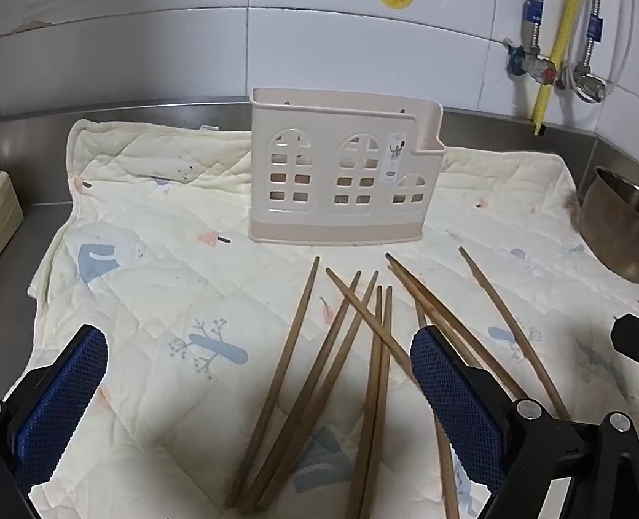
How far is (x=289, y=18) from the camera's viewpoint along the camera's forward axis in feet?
1.178

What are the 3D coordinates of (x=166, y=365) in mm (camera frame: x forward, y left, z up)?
(250, 107, -79)

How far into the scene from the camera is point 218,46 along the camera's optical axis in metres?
0.361

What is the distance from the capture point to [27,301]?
0.273m

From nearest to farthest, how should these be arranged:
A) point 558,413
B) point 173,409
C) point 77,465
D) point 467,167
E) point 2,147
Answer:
point 77,465
point 173,409
point 558,413
point 2,147
point 467,167

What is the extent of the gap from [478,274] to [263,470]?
28.2 centimetres

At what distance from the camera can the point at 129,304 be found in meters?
0.285

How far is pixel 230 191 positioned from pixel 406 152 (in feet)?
0.666

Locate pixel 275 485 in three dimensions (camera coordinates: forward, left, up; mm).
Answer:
(197, 21, -136)

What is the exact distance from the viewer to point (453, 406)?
8.7 cm

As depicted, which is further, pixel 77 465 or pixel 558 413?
pixel 558 413

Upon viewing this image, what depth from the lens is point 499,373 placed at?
27.7cm

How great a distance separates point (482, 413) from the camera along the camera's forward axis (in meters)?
0.074

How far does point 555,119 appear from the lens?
52.6cm

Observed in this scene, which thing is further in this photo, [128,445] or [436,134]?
[436,134]

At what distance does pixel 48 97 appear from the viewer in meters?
0.336

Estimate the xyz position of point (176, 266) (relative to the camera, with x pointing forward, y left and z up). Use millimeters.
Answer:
(329, 131, -8)

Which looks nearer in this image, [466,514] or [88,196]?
[466,514]

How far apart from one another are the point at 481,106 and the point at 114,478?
23.20 inches

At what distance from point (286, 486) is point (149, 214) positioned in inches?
11.83

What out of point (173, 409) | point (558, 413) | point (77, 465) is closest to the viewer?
point (77, 465)

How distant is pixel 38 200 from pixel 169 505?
411 mm

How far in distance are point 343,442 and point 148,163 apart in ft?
1.103
